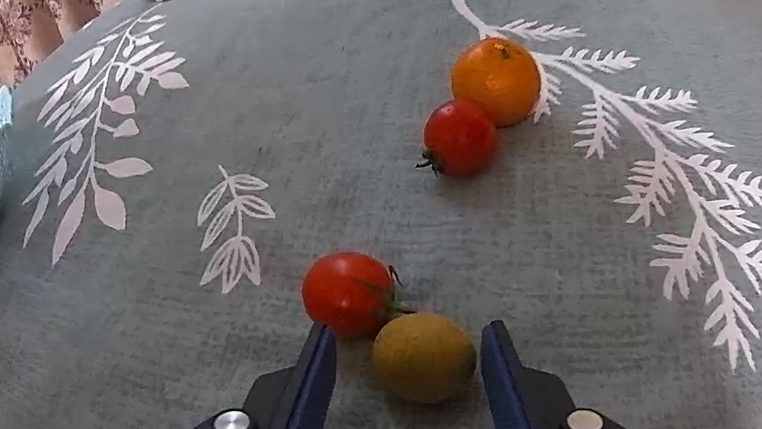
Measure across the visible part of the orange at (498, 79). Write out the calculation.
Real size ≈ 3.8 cm
Endpoints: (461, 53), (535, 104)
Size in pixels = √((535 - 461)² + (104 - 53)²) = 90 px
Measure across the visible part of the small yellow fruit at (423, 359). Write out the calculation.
Real size ≈ 2.5 cm
Endpoints: (416, 402), (431, 313)
Size in pixels = √((431 - 416)² + (402 - 313)²) = 90 px
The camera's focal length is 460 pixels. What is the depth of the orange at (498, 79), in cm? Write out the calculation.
Distance from the camera = focal length × real size / size in pixels = 460 × 3.8 / 90 = 19.4 cm
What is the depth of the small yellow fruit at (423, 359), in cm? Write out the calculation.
Distance from the camera = focal length × real size / size in pixels = 460 × 2.5 / 90 = 12.8 cm
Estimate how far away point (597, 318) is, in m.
0.133
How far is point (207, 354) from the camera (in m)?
0.145
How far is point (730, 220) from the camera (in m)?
0.146
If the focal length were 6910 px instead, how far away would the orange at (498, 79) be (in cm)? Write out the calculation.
Distance from the camera = focal length × real size / size in pixels = 6910 × 3.8 / 90 = 291.8 cm
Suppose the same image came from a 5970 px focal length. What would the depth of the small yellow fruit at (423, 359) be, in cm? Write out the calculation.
Distance from the camera = focal length × real size / size in pixels = 5970 × 2.5 / 90 = 165.8 cm
